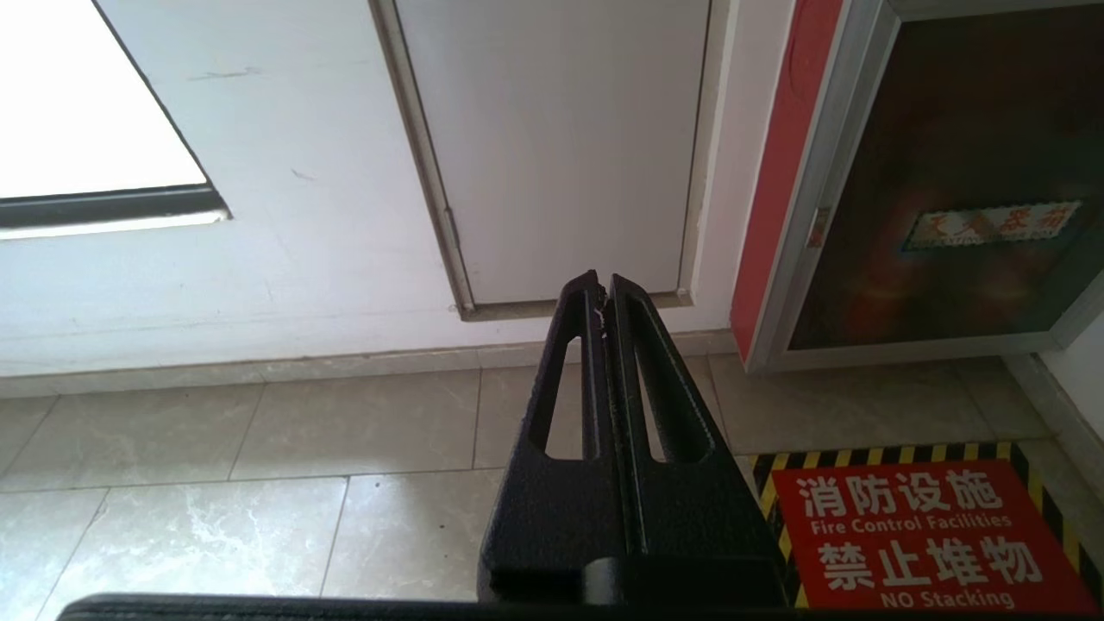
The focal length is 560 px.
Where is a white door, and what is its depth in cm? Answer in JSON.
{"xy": [553, 147], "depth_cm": 109.6}
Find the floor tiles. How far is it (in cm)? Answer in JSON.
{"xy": [259, 490], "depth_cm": 134.1}
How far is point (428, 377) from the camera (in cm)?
151.9
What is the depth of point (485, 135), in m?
1.073
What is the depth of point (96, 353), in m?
1.490
